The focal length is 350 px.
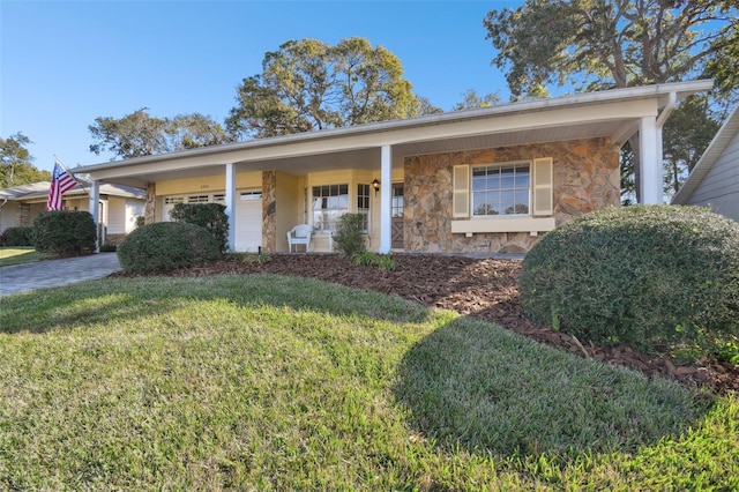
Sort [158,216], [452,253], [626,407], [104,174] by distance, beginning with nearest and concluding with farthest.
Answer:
[626,407]
[452,253]
[104,174]
[158,216]

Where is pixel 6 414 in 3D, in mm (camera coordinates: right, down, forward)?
(-1921, 889, 1833)

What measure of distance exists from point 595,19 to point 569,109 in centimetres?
889

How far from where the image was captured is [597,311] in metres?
2.65

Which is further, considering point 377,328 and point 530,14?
point 530,14

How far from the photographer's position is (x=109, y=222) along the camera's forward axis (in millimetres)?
17078

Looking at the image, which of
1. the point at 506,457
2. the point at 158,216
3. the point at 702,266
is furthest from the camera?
the point at 158,216

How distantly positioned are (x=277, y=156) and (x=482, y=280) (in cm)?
581

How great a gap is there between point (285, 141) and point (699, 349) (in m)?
7.66

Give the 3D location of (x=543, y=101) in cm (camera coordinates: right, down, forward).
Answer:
(297, -248, 593)

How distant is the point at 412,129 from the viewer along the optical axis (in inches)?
278

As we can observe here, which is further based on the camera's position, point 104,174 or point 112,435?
point 104,174

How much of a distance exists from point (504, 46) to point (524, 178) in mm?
8622

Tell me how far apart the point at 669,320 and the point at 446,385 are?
5.64 ft

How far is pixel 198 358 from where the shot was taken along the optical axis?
2.30 meters

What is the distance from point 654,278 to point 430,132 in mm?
5180

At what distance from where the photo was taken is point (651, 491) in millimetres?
1356

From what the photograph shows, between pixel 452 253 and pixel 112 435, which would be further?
pixel 452 253

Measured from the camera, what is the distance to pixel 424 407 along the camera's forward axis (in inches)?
72.1

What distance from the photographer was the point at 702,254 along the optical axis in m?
2.45

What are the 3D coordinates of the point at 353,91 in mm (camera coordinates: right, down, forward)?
(-793, -7846, 17641)

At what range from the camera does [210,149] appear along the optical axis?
8688mm

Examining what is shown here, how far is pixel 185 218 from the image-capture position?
27.2ft
